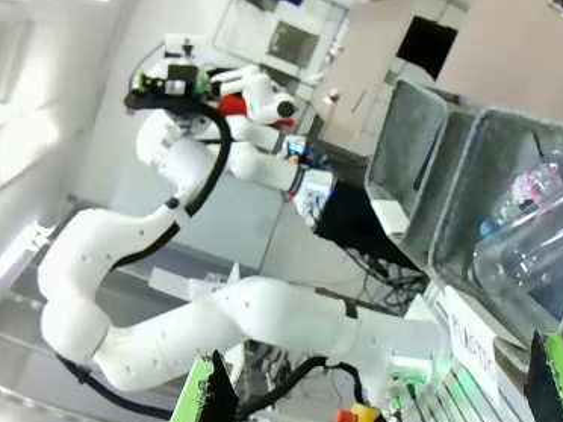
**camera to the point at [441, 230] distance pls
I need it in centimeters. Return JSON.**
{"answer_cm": 67.8}

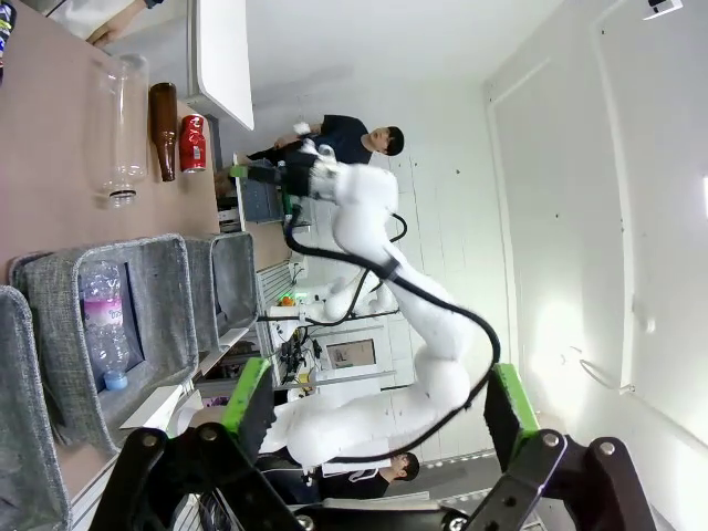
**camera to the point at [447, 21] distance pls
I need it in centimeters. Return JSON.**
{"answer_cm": 217.7}

